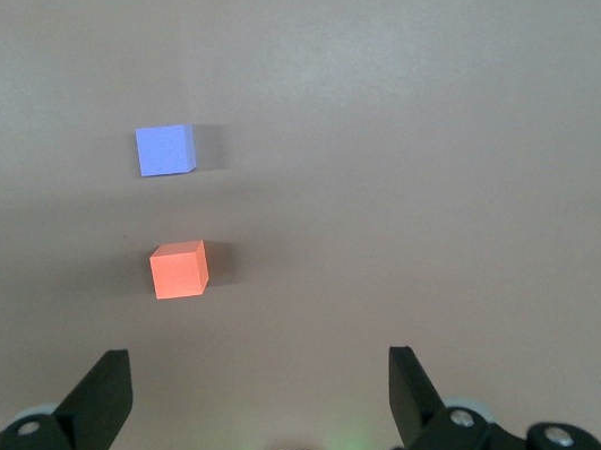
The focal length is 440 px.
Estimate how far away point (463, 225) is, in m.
0.634
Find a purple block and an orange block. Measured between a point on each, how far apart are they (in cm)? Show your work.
Purple block: pixel (166, 149), depth ≈ 55.0 cm
Orange block: pixel (179, 268), depth ≈ 57.7 cm
Offset in the image plane ≈ 15.4 cm
Depth offset = 57.7 - 55.0 = 2.7 cm
Total distance = √(offset in the image plane² + depth offset²) = √(15.4² + 2.7²) = 15.6 cm
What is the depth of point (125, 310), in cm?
65.0
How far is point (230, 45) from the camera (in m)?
0.581
